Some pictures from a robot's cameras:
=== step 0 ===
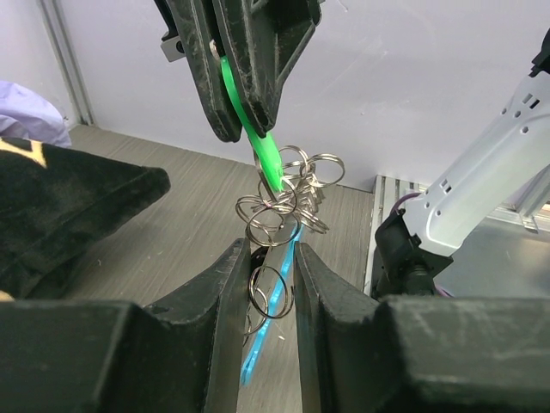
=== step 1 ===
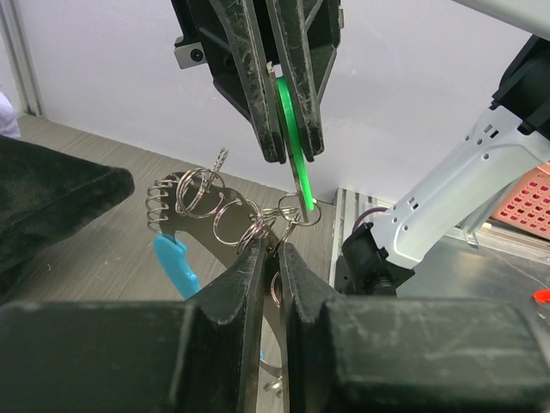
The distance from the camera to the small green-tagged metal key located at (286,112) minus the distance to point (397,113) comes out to -54.5 centimeters.
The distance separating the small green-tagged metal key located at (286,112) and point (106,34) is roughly 71.6 centimeters.
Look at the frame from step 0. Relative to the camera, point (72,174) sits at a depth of 39.6 centimeters.
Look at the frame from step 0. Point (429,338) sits 3.3 centimeters from the camera.
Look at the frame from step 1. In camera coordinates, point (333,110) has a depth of 65.8 centimeters.
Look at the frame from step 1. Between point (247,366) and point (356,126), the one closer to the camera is point (247,366).
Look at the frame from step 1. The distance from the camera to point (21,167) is 35.4 centimeters.
